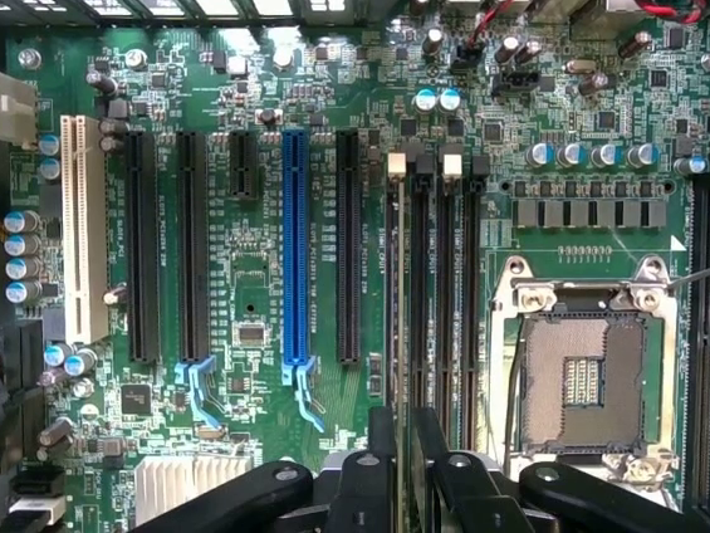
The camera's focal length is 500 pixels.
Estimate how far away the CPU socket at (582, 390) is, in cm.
20.6
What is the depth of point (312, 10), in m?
0.182
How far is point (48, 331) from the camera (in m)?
0.198
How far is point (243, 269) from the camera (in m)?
0.200
